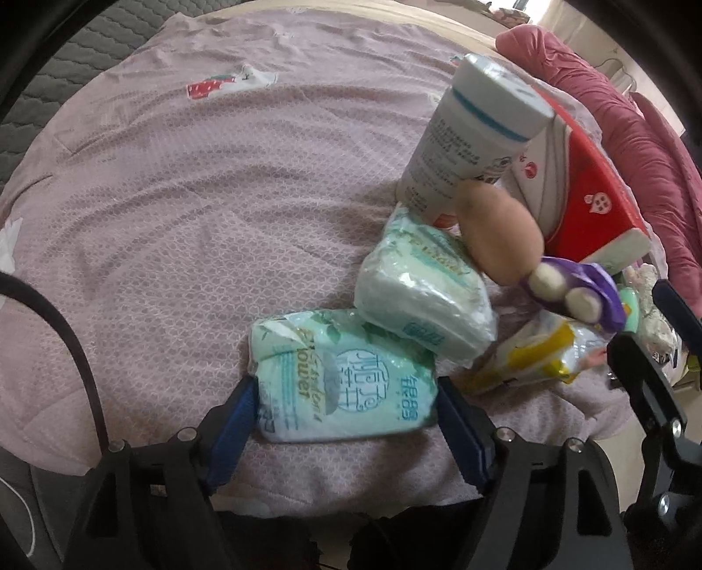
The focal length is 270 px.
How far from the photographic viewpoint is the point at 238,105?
0.15 meters

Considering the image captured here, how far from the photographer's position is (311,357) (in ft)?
0.33

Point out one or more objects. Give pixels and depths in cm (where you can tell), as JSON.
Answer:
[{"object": "soft peach egg-shaped sponge", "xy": [496, 233], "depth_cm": 10.4}, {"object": "mint green tissue pack", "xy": [342, 377], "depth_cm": 9.8}, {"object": "big red tissue pack", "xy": [584, 189]}, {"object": "white bottle", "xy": [474, 127], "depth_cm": 8.7}, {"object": "purple bow", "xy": [579, 290], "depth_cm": 8.4}, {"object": "yellow snack bag", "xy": [535, 355], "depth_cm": 8.6}]

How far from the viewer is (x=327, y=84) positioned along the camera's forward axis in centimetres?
18.0

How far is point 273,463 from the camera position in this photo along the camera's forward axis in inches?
3.94

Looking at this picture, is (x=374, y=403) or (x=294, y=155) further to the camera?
(x=294, y=155)

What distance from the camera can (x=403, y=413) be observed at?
3.85 inches

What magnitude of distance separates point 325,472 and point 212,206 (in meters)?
0.15

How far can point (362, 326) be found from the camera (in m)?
0.10

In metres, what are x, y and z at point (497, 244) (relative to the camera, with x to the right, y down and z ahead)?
(0.066, -0.027, 0.104)

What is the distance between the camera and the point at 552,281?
0.09 m

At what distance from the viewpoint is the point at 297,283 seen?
0.13m

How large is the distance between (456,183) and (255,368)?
12.7 centimetres

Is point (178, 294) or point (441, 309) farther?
point (178, 294)

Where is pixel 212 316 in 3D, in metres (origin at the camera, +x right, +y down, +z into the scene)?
(-0.062, 0.005, 0.112)

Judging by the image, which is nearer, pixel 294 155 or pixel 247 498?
pixel 247 498

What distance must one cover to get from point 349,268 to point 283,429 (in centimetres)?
8.1

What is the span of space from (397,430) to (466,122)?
133mm
